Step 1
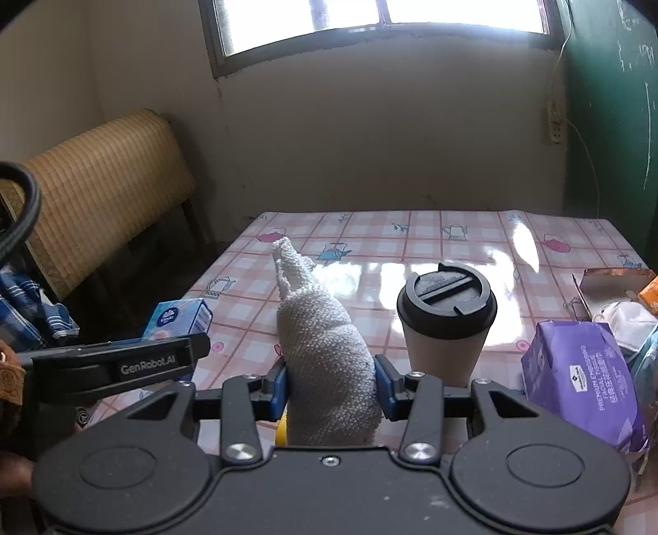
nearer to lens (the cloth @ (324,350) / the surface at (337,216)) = The cloth @ (324,350).
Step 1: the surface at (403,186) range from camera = 45.7 inches.
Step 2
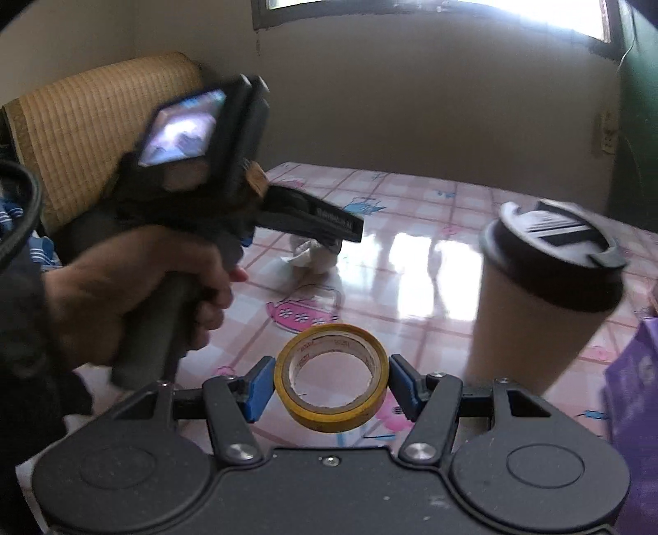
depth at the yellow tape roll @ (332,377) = 8.3 inches.
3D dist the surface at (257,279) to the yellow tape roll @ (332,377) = 5.6 inches.
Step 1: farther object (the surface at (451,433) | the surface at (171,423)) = The surface at (451,433).
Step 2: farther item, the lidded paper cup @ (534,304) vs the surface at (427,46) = The surface at (427,46).
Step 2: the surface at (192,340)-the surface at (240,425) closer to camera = The surface at (240,425).
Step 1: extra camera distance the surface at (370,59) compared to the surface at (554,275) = 19.1 inches.
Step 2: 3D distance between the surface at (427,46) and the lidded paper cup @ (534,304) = 42.4 inches.
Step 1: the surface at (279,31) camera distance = 35.3 inches.
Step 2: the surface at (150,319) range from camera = 5.6 inches.
